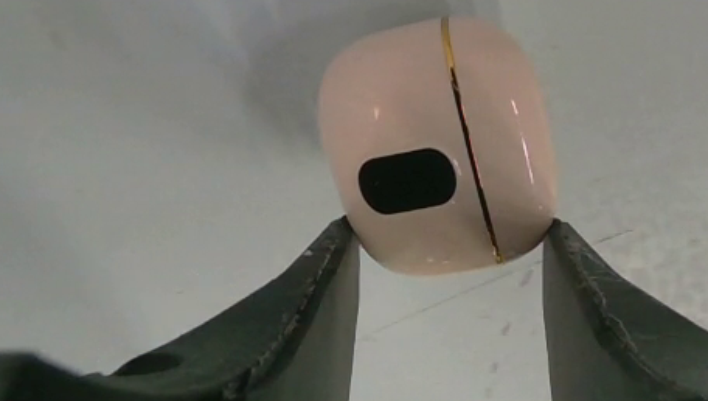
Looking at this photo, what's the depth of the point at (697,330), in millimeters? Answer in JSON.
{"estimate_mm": 84}
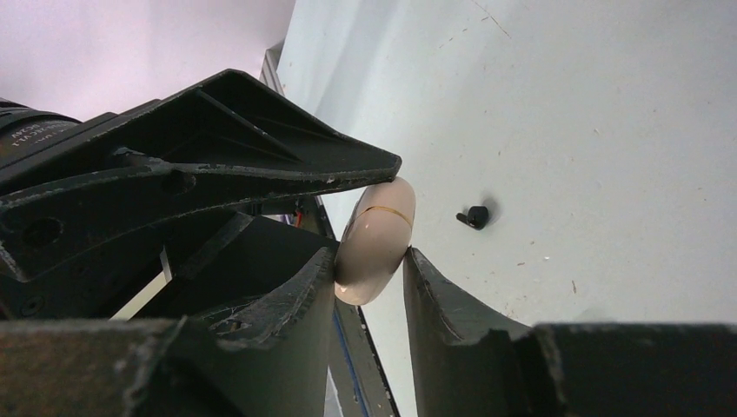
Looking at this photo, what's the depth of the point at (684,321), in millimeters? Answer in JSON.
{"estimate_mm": 181}
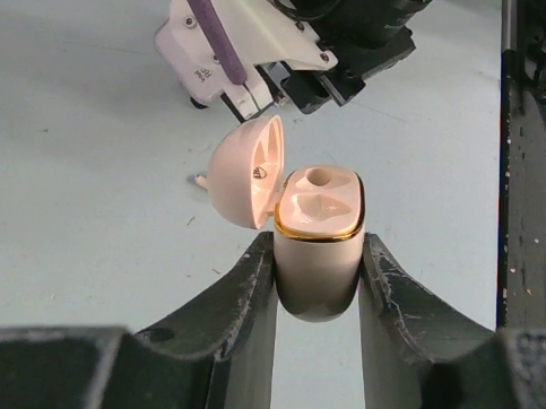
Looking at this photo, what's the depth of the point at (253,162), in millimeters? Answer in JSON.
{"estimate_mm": 117}
